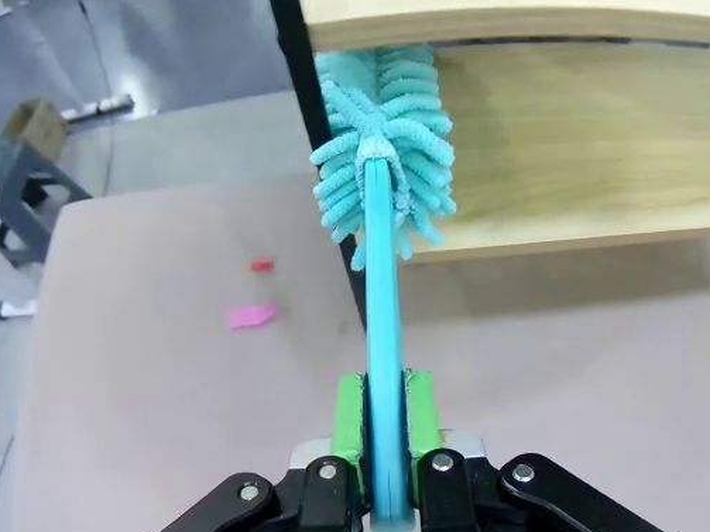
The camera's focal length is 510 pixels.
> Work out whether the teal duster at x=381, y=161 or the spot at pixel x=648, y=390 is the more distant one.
The spot at pixel x=648, y=390
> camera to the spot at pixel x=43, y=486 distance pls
440mm
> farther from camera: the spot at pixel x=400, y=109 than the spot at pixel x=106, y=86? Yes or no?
No
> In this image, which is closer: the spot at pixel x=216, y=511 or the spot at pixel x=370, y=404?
The spot at pixel x=216, y=511
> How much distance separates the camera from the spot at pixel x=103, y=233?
576mm
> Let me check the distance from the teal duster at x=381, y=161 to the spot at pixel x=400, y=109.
31mm
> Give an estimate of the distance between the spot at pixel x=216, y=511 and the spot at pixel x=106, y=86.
2513mm
